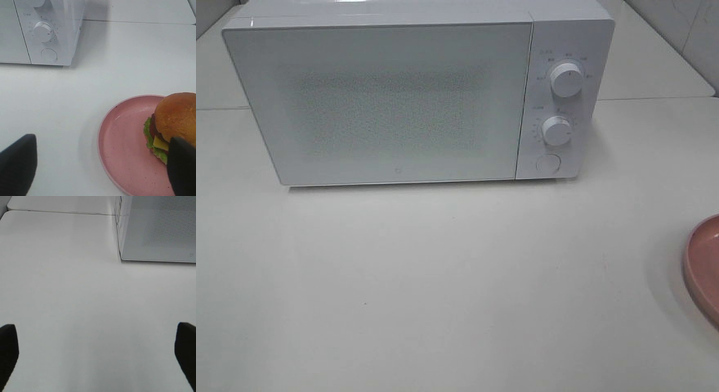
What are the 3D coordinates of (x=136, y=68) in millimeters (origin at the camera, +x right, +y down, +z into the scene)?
(90, -67, 515)

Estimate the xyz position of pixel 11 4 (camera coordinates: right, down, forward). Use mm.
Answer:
(-153, -167, 405)

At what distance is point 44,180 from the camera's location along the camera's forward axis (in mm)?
349

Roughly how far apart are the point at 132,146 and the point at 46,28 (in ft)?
0.882

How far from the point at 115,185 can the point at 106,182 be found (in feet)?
0.085

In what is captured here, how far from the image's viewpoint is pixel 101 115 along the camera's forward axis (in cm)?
42.8

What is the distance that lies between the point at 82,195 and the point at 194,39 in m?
0.482

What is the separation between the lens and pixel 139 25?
0.639 meters

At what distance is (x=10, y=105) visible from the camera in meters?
0.446

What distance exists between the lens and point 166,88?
1.554 feet

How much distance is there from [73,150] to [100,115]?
8.6 centimetres

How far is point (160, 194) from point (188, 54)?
0.359 meters

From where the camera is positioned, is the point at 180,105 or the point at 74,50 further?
the point at 74,50

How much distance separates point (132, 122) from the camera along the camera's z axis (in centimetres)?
41.0

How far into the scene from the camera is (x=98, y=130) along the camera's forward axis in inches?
14.88

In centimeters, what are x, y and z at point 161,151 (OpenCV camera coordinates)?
(9.7, 8.2, 34.2)

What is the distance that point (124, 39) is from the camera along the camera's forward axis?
59.4cm

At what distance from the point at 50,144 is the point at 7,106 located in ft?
0.420

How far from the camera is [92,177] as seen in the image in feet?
1.149

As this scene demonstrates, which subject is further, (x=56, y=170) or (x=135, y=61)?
(x=135, y=61)

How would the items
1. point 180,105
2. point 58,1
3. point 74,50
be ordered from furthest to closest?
point 74,50
point 58,1
point 180,105

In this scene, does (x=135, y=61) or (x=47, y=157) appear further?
(x=135, y=61)

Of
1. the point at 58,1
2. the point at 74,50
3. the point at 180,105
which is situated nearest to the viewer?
the point at 180,105
